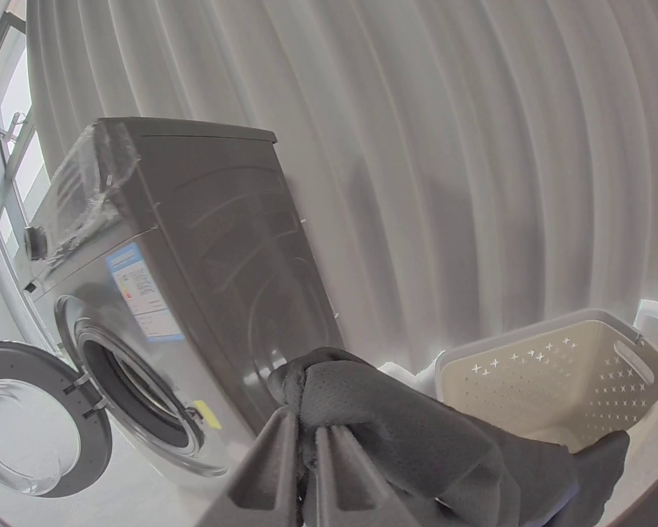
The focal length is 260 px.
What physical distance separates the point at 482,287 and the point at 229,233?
26.24 inches

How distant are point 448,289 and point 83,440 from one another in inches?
42.91

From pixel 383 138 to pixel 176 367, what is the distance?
65.2 cm

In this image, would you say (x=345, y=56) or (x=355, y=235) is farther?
(x=355, y=235)

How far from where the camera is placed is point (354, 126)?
585mm

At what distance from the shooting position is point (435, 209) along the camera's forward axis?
704 millimetres

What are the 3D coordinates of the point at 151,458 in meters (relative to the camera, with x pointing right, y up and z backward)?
(-0.486, -0.553, -0.525)

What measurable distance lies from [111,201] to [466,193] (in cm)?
68.6

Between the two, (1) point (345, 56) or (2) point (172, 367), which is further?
(1) point (345, 56)

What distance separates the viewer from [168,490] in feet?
1.90

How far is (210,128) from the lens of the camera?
327 mm

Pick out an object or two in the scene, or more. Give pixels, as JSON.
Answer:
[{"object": "clothes", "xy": [409, 459]}]

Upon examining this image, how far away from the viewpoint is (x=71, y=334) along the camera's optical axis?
1.220ft

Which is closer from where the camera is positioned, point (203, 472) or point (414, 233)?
point (203, 472)

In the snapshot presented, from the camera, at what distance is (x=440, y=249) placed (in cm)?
74.8

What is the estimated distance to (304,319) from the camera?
481mm

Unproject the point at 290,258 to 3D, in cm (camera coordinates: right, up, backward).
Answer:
(-7.1, 1.0, -48.1)

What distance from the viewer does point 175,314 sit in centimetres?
22.7
